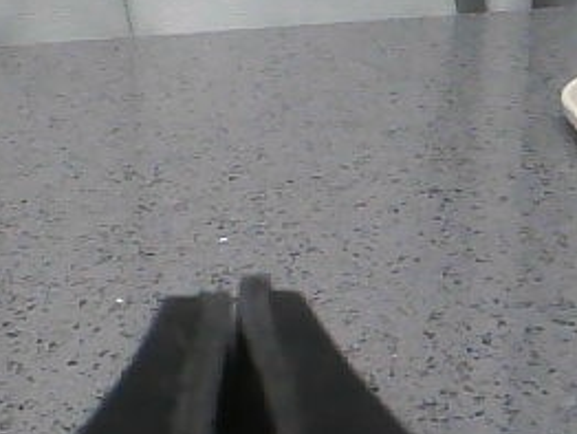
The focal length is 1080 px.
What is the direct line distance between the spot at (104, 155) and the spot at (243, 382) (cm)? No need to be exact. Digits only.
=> 35
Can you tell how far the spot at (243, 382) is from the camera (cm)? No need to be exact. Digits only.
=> 11
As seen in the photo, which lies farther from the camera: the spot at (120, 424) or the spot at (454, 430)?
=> spot at (454, 430)
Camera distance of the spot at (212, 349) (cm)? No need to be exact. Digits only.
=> 10
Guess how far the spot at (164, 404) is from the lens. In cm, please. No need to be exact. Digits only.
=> 9
